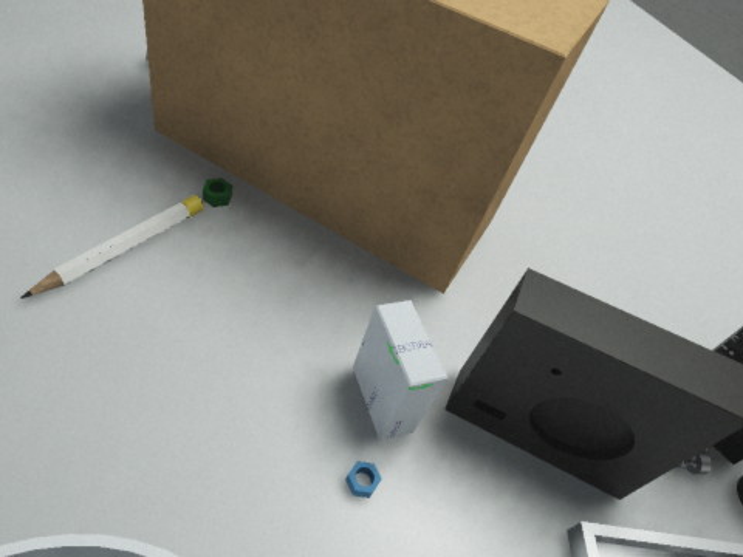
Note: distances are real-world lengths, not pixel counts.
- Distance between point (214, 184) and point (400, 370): 179 mm
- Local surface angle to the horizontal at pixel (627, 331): 0°
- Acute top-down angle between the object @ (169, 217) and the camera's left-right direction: 51°
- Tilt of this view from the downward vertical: 42°
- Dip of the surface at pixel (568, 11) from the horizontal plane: 0°
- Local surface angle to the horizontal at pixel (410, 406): 90°
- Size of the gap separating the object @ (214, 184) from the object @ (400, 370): 130 mm
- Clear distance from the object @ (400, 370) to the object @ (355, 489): 14 mm
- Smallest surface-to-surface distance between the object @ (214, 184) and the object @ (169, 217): 7 mm
